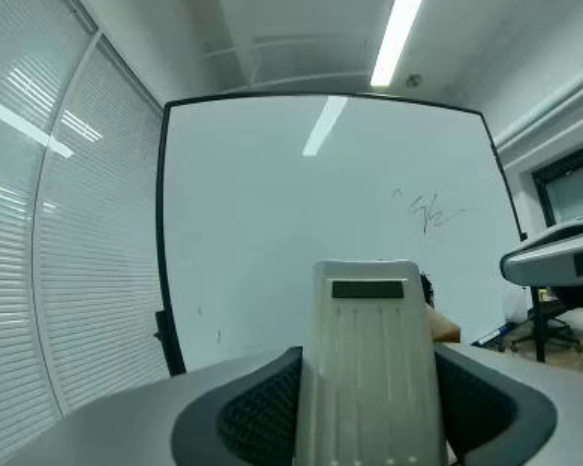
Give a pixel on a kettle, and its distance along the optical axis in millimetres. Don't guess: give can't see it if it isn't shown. can't see it
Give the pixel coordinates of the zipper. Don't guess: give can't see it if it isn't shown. can't see it
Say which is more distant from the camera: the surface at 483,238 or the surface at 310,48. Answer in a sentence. The surface at 310,48 is the more distant one.
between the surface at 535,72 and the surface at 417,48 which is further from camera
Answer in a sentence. I think the surface at 417,48.
